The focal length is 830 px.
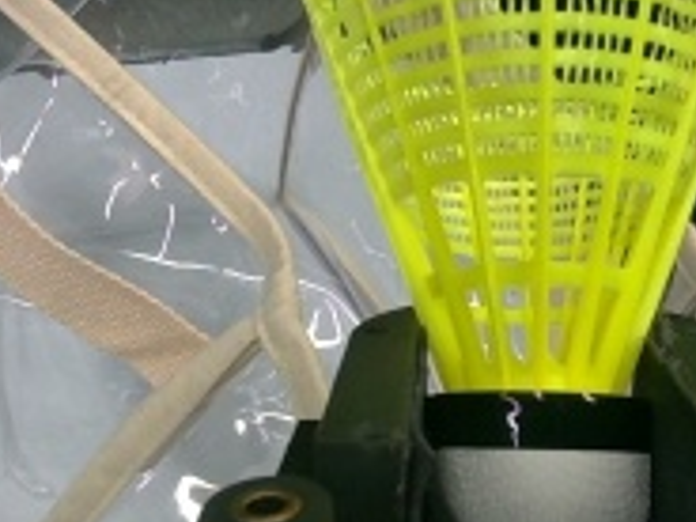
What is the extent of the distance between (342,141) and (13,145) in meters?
0.165

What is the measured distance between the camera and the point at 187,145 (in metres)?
0.218

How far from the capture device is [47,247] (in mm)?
215

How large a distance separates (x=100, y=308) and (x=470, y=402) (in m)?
0.154

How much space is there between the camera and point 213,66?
19.26 inches

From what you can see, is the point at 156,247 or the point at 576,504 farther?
the point at 156,247

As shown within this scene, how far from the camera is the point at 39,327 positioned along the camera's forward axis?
0.365 meters

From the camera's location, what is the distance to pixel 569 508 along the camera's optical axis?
82 millimetres

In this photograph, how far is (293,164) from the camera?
454mm

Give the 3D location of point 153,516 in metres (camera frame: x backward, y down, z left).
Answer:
(-0.328, 0.100, 0.075)

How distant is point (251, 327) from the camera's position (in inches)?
7.19

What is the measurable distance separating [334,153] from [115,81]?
25.2 centimetres

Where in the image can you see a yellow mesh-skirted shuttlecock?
(539, 119)

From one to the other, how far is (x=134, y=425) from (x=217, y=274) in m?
0.211

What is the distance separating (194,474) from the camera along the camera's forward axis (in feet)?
1.122

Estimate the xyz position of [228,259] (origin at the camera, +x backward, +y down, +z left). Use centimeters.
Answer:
(-40.8, 0.0, 5.5)

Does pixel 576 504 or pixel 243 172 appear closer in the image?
pixel 576 504

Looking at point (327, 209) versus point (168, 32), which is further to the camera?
point (168, 32)
